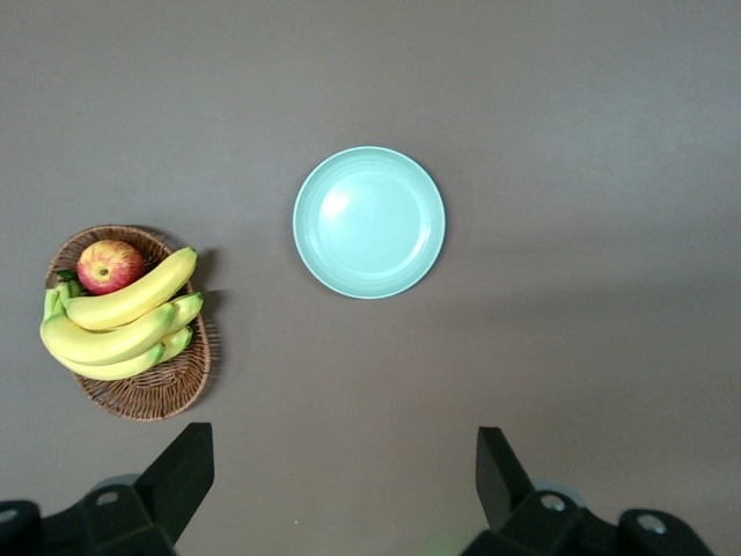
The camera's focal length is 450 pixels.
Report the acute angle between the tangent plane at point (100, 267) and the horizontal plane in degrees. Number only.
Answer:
8
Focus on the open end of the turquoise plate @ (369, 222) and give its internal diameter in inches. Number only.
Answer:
7.3
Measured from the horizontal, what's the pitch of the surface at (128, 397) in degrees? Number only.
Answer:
29
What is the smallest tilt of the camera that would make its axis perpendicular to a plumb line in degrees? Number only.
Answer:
81
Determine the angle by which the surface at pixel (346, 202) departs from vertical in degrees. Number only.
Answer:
89
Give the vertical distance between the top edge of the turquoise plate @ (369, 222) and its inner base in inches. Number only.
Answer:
0.7
